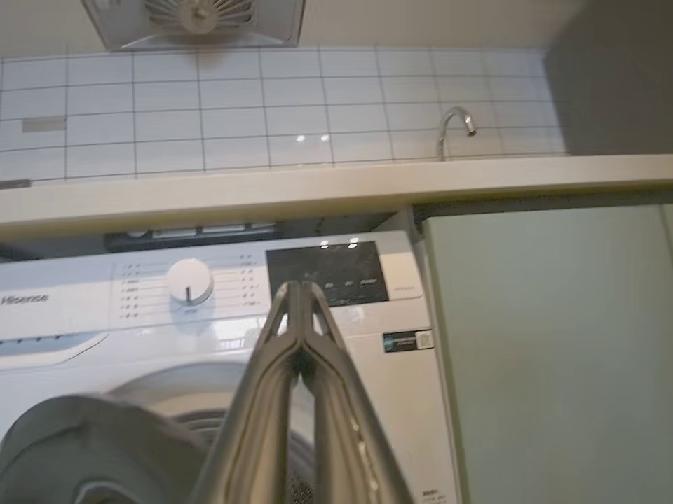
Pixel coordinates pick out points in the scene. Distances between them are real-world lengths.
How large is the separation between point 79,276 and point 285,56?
54.5cm

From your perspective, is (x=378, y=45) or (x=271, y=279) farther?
(x=378, y=45)

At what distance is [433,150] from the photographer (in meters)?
0.692

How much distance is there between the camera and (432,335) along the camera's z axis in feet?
1.461

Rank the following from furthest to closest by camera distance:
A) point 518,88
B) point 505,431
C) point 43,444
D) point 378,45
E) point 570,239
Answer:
point 518,88, point 378,45, point 570,239, point 505,431, point 43,444

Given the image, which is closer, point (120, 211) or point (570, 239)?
point (120, 211)

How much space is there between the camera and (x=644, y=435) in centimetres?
51.1

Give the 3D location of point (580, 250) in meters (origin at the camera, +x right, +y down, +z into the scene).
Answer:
(0.359, -0.002, 0.536)

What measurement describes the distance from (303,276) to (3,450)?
1.212ft

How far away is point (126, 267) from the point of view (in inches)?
14.49

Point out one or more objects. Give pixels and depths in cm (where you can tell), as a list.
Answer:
- counter [302,192]: 39.8 cm
- tap [456,111]

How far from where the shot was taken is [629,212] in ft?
1.900

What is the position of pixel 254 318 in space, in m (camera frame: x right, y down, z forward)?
(-0.095, 0.078, 0.389)

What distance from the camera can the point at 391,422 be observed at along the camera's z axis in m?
0.414

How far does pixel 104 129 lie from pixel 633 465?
94.3 cm

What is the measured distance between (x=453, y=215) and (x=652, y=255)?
1.185ft

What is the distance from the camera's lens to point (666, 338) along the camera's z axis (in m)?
0.553

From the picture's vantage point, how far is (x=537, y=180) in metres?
0.489
